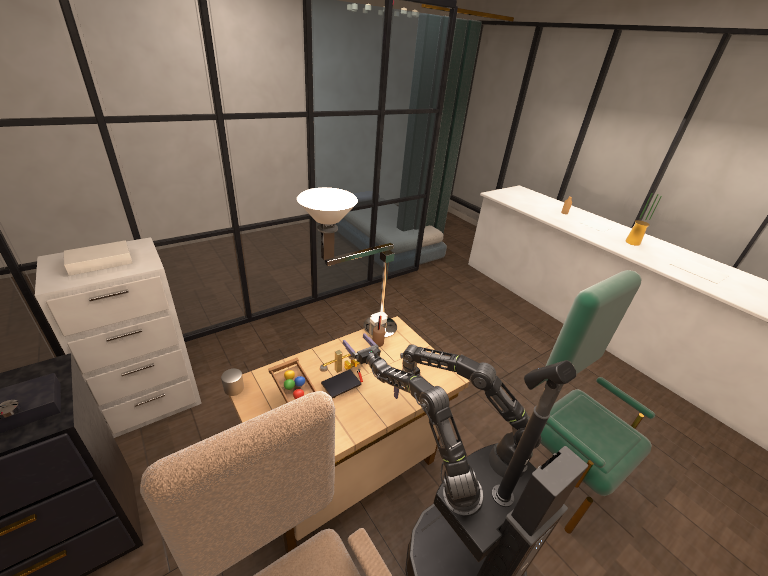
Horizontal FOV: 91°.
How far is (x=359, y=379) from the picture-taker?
206.5 centimetres

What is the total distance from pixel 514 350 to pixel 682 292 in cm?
141.6

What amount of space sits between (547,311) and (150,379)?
3759 mm

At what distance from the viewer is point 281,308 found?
3.717 metres

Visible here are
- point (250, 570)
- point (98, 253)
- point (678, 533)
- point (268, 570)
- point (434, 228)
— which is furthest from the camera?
point (434, 228)

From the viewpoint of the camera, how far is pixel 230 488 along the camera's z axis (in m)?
1.046

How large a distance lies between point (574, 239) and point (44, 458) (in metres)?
4.055

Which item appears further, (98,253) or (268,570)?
(98,253)

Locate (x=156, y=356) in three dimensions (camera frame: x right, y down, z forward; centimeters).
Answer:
(-146.2, 44.0, 243.0)

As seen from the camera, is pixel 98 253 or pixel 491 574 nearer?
pixel 491 574

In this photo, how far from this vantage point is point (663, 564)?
2.175 meters

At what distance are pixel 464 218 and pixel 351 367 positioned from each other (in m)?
4.681

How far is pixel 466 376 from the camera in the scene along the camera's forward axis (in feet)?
5.299

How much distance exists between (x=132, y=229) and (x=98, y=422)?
1.331m

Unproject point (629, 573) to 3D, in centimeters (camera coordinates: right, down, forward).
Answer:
(137.8, 160.3, 212.3)

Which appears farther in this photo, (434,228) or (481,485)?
(434,228)

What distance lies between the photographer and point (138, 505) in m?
2.215

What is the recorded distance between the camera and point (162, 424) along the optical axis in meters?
2.669

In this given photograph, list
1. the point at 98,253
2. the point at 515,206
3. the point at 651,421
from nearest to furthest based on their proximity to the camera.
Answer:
the point at 98,253
the point at 651,421
the point at 515,206

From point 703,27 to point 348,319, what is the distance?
159.84 inches

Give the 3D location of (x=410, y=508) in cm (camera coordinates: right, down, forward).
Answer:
(16.3, 135.5, 232.4)

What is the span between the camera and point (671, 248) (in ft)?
11.476

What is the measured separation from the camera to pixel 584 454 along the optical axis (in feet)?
6.393
